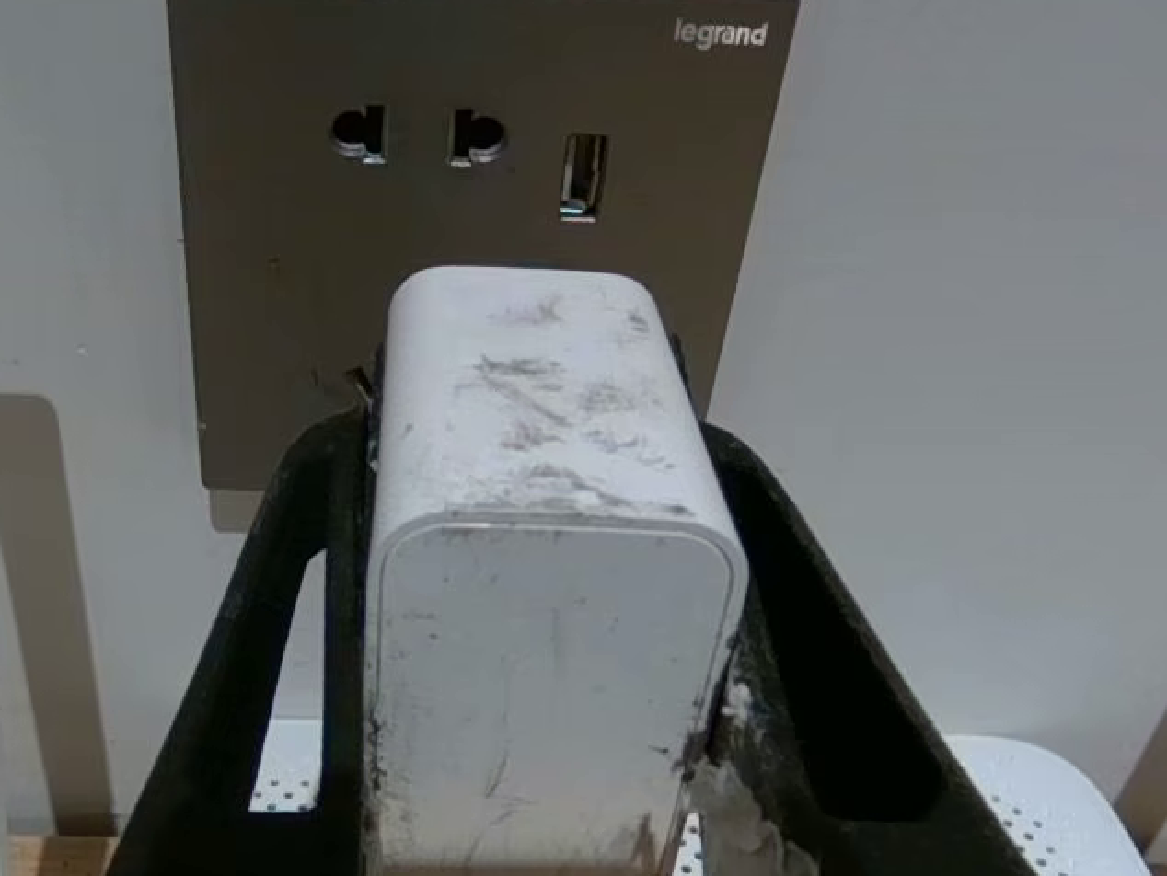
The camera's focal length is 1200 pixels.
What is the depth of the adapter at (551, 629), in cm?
10.1
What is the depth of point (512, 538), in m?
0.10
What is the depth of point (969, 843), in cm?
8.2
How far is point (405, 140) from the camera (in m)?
0.17
